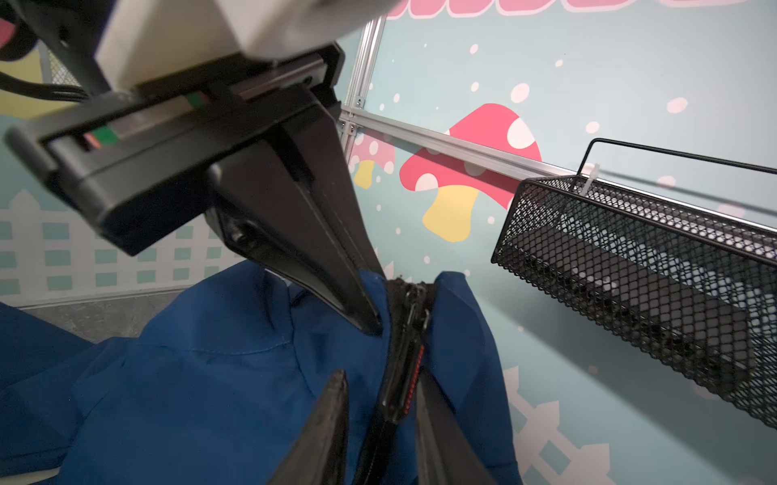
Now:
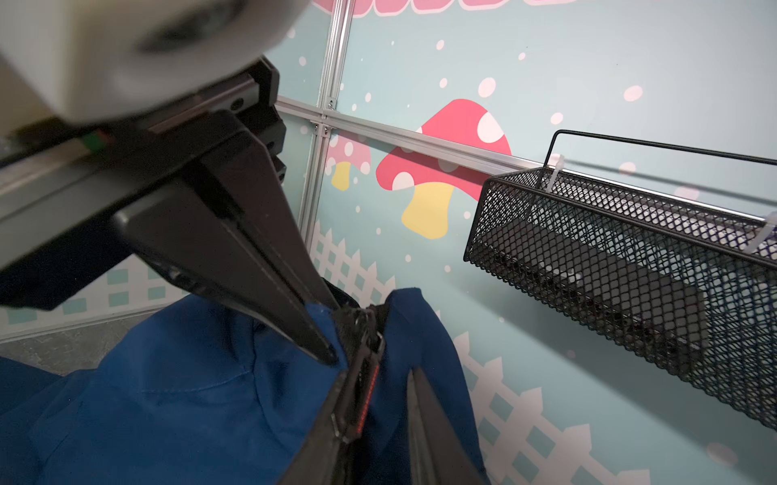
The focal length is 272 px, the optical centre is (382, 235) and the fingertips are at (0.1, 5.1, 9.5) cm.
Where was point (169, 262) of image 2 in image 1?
[249, 215]
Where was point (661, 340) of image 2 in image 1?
[702, 356]
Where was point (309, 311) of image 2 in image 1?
[363, 277]
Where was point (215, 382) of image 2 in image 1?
[258, 348]
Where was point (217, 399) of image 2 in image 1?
[261, 364]
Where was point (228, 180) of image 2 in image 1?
[303, 146]
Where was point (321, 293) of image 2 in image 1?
[372, 262]
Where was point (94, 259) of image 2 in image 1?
[182, 209]
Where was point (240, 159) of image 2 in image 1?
[313, 129]
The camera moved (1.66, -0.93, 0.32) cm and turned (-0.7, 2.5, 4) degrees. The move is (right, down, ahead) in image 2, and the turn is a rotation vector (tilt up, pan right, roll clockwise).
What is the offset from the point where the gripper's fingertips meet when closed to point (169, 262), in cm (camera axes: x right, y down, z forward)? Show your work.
Match in image 1: (249, 215)
Lens distortion: small
With the camera's turn undone = (249, 215) rotated by (0.7, -2.5, -4) degrees = (233, 221)
Shift in x = 233 - 169 = 64 px
Pixels from centre = 233 - 382 = -149 px
Depth = (focal length × move right - pixels from centre × move ahead) / shift = (272 × 1.66 - (-149) × 0.32) / 64 = (451.52 - (-47.68)) / 64 = 499.2 / 64 = 7.8 cm
Right of the camera = (x - centre x) × depth / focal length = (169 - 382) × 7.8 / 272 = -6.1 cm
Down from the camera = (y - centre y) × depth / focal length = (262 - 235) × 7.8 / 272 = 0.8 cm
Offset = (right, down, depth) - fingertips = (-6.1, 0.8, 7.8) - (0.1, 5.1, 9.5) = (-6.2, -4.3, -1.7) cm
Would the fingertips close on that exact spot? no
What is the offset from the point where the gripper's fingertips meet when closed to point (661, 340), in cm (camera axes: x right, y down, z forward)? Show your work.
Match in image 1: (702, 356)
Lens distortion: small
With the camera's turn undone = (702, 356) rotated by (0.7, -2.5, -4) degrees = (681, 325)
Shift in x = 681 - 661 = 20 px
Pixels from centre = 681 - 382 = 299 px
Depth = (focal length × move right - pixels from centre × move ahead) / shift = (272 × 1.66 - 299 × 0.32) / 20 = (451.52 - 95.68) / 20 = 355.84 / 20 = 17.8 cm
Right of the camera ≈ 18.3 cm
Down from the camera ≈ 6.4 cm
Offset = (right, down, depth) - fingertips = (18.3, 6.4, 17.8) - (0.1, 5.1, 9.5) = (18.2, 1.3, 8.3) cm
Would the fingertips close on that exact spot? no
